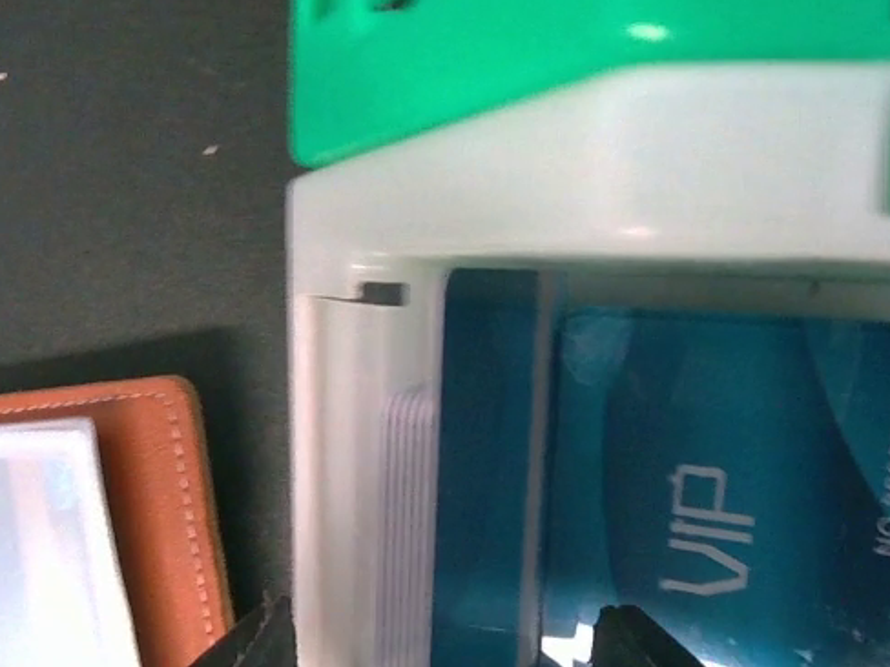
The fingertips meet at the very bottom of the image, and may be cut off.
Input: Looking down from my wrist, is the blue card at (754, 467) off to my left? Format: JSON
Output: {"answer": false}
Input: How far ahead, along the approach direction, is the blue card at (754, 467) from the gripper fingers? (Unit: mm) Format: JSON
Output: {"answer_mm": 16}
